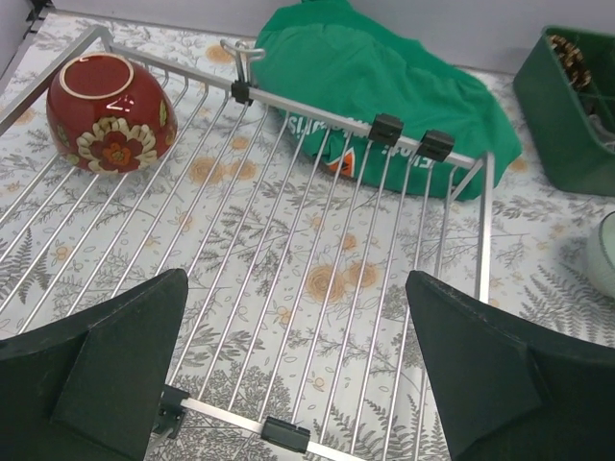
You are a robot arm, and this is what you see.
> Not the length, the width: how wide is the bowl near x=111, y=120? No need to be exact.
Approx. 0.10 m
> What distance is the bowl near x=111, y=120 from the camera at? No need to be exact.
Approx. 0.31 m
